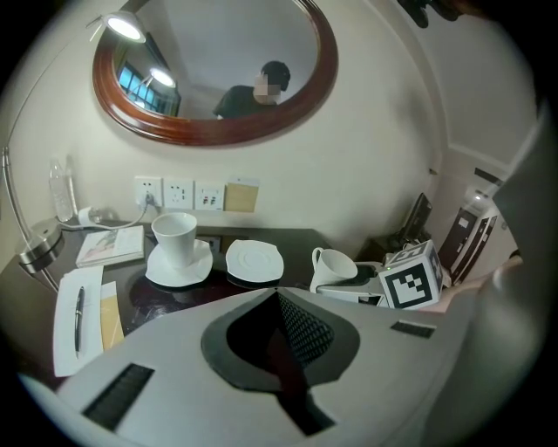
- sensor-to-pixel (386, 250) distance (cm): 82.3
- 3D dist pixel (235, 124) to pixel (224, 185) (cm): 17.6
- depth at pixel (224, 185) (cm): 37.6
